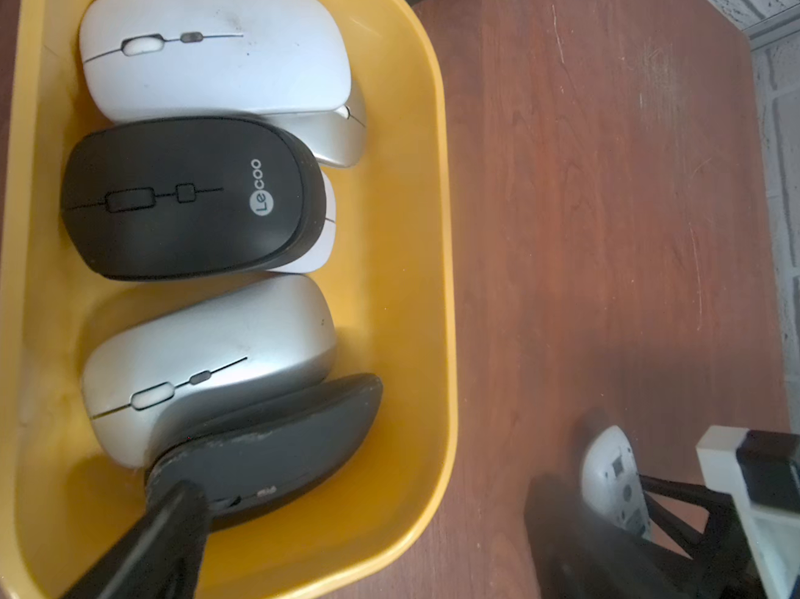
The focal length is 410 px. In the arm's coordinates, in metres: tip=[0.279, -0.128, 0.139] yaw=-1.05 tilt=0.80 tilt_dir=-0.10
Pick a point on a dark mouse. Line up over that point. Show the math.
Dark mouse: pixel (283, 445)
Where the gripper would land: (270, 423)
Error right in the image ≈ 0.006 m
Error up in the image ≈ -0.009 m
Image right, in the arm's axes = (cos(yaw), sin(yaw)) = (cos(-1.05), sin(-1.05)) = (0.498, -0.867)
Image up, in the arm's axes = (-sin(yaw), cos(yaw)) = (0.867, 0.498)
Move = error right × image right + error up × image up = 0.006 × (0.498, -0.867) + (-0.009) × (0.867, 0.498) = (-0.005, -0.010) m
New position = tip + move = (0.279, -0.128) + (-0.005, -0.010) = (0.274, -0.138) m
Length of the move = √((-0.005)² + (-0.010)²) = 0.011 m
Lined up to begin with (within 0.02 m)? 0.011 < 0.02, so yes
